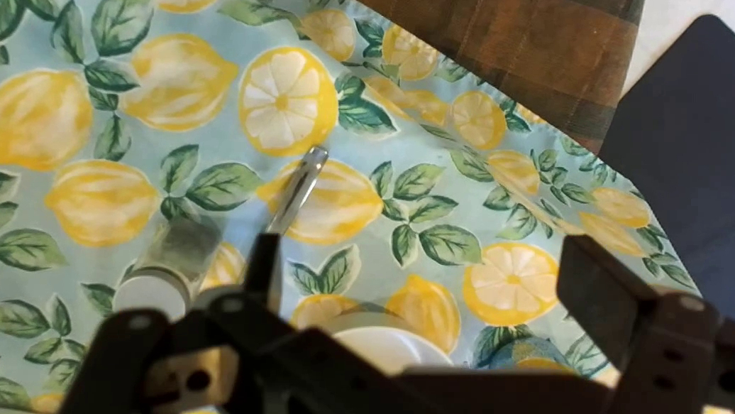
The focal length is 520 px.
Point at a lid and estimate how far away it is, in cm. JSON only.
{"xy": [151, 290], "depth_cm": 30.1}
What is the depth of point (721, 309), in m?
1.245
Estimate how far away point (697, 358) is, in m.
0.090
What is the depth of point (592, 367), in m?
0.432
